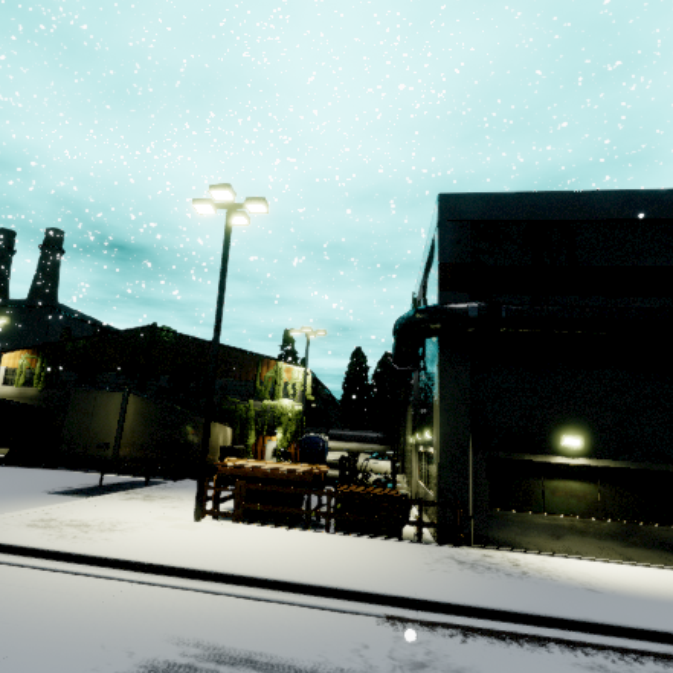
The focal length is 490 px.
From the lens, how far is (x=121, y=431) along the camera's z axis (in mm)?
18331

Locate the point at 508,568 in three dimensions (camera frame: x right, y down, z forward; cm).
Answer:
(384, 529, 1164)

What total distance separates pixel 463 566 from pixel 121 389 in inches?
547

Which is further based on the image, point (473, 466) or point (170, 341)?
point (170, 341)

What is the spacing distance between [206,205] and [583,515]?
14.6 metres

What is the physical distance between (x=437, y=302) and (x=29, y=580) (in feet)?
42.9

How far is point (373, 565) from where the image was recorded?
34.9 ft

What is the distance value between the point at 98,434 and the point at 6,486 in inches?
191

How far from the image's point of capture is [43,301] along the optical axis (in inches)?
2060

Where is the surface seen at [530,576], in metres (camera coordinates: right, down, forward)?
(4.10, 5.18, 11.10)

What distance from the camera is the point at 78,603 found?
24.3 ft

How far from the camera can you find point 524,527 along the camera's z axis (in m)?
14.7

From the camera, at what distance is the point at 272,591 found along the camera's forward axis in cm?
877

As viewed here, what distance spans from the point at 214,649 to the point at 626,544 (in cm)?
1260

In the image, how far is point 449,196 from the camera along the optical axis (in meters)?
16.8

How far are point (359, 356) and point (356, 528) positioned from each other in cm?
6093

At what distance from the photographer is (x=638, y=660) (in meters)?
7.72

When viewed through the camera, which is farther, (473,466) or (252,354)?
(252,354)

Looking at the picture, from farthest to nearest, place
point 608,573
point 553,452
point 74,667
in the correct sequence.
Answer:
1. point 553,452
2. point 608,573
3. point 74,667

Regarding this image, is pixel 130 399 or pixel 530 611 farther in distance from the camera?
pixel 130 399

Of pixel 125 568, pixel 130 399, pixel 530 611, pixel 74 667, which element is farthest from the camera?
pixel 130 399

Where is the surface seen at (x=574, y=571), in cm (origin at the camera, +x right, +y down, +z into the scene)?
(542, 545, 1202)

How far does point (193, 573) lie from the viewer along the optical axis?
29.4ft
